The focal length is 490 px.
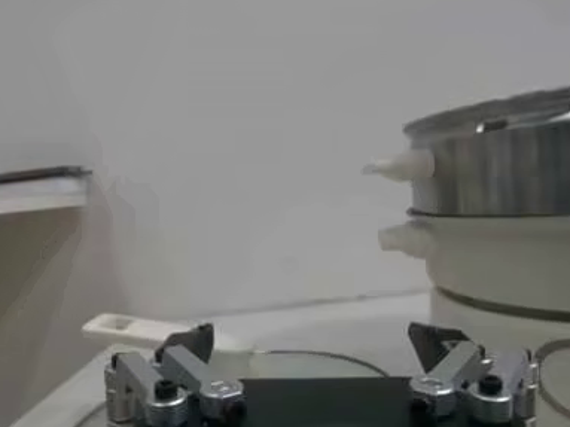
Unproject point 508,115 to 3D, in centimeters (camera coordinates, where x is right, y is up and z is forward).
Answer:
(14.4, 6.3, 31.3)

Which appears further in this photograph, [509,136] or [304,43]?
[304,43]

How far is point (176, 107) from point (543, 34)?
0.580 m

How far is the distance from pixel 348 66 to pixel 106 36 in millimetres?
391

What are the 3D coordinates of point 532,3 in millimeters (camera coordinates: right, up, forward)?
(374, 317, 735)

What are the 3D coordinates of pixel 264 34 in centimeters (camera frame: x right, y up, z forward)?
(-3.3, 28.0, 77.0)

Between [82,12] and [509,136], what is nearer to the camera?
[509,136]

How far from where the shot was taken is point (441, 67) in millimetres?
756

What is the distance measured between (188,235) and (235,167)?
13.7 cm

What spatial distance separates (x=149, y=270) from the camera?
81.2 cm

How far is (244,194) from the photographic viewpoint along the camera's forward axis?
2.607ft

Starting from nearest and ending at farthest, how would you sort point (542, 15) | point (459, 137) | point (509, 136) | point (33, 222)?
point (509, 136) → point (459, 137) → point (542, 15) → point (33, 222)

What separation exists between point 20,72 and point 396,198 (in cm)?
64.5

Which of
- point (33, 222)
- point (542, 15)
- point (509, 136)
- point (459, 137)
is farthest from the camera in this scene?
point (33, 222)

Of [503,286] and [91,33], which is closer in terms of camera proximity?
[503,286]

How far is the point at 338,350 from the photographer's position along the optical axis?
0.569 m

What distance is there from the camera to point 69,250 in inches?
32.09

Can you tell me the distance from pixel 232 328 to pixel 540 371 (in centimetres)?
47.6

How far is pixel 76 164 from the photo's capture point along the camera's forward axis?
80.7cm

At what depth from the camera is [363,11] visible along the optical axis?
2.480 ft

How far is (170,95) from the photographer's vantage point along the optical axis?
788mm

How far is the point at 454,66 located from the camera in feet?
2.474

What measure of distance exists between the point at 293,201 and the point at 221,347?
0.411 m
